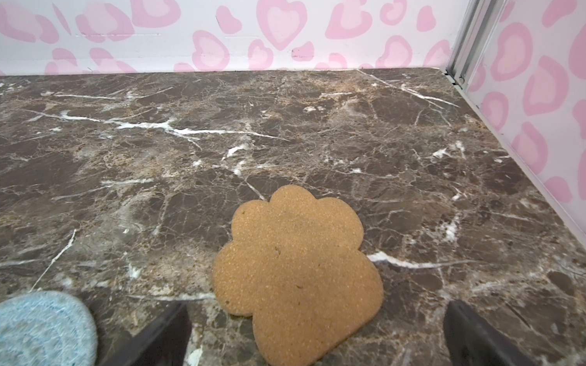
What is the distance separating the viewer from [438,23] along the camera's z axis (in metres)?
0.38

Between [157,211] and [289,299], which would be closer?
[289,299]

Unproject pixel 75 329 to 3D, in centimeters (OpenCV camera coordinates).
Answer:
(-13.1, 8.2, 17.6)

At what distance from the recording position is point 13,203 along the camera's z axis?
249 millimetres

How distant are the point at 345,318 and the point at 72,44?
1.675 feet

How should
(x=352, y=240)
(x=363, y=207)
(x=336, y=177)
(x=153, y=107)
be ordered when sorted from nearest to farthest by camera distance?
(x=352, y=240) < (x=363, y=207) < (x=336, y=177) < (x=153, y=107)

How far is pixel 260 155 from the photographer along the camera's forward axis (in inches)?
10.82

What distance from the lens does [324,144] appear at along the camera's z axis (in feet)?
0.92

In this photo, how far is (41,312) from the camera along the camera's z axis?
0.18m

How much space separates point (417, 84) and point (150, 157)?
0.35 m

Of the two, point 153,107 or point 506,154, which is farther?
point 153,107

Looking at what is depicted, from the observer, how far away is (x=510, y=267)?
188 mm

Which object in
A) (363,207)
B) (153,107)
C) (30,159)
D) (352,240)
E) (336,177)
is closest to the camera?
(352,240)

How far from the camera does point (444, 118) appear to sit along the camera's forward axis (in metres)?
0.30

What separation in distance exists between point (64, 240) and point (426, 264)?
279mm

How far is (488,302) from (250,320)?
0.533 ft

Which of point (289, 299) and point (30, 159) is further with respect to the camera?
point (30, 159)

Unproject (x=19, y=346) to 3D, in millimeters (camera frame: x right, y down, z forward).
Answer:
(-159, 88, 173)

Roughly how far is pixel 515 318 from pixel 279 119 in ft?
0.89

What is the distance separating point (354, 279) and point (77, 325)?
0.576 feet

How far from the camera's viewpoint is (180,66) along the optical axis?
0.43 meters

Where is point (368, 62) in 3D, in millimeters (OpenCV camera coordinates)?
(128, -190, 421)

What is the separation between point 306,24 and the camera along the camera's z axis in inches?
15.06
